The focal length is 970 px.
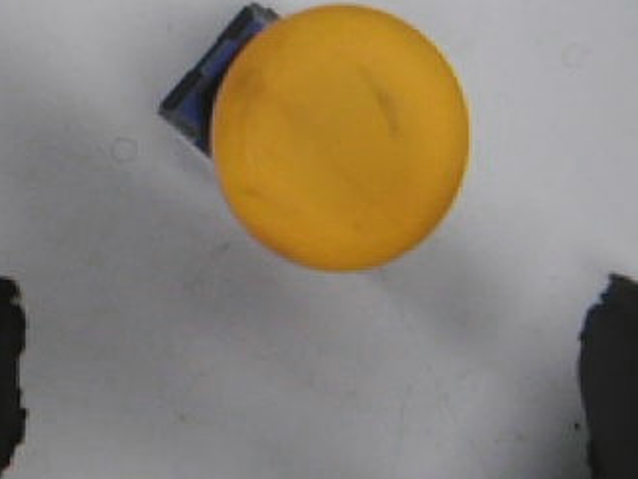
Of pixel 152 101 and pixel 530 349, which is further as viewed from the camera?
pixel 530 349

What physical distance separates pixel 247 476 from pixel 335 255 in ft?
0.311

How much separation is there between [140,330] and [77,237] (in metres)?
0.024

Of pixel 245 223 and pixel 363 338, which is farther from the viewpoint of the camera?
pixel 363 338

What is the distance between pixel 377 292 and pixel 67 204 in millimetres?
71

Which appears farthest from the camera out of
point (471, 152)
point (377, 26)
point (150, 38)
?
point (471, 152)

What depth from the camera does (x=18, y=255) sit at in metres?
0.201

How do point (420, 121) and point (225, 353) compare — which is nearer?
point (420, 121)

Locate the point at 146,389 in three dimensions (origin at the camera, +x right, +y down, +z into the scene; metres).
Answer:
(-0.037, 0.032, 0.212)

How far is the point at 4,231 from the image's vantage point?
0.199m

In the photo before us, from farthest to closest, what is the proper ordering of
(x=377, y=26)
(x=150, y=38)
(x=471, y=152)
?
(x=471, y=152) → (x=150, y=38) → (x=377, y=26)

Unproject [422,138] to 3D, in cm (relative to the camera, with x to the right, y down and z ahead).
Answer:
(1.5, -1.5, 14.2)

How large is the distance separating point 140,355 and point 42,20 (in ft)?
0.240

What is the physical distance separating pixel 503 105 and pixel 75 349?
10.9 cm

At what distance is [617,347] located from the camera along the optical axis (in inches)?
4.35

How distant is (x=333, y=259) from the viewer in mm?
142

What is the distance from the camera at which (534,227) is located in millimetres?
229

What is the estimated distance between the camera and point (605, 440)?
11.6 centimetres

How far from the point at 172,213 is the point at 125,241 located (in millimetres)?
11

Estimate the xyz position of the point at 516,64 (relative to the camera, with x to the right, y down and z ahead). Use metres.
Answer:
(0.046, -0.040, 0.222)

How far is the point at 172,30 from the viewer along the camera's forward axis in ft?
0.659

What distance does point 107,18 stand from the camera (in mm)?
197

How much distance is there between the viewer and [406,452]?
230mm
